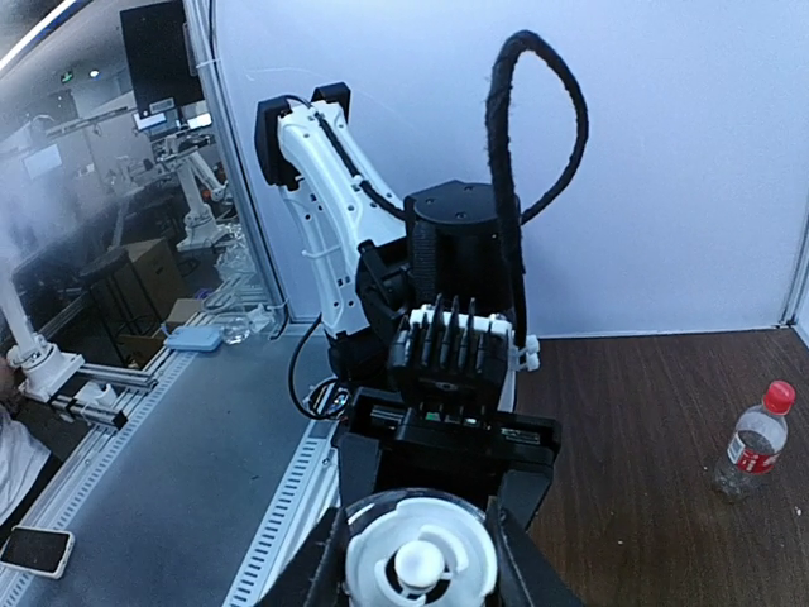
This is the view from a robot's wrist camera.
Laterally, the red-capped bottle at pixel (760,435) lies away from the gripper tips by 347 mm to the right.
Laterally, the red cap at pixel (779,397) lies away from the gripper tips by 347 mm to the right.
The remaining forward travel before the fingers are even with the red cap at pixel (779,397) is 171 mm.
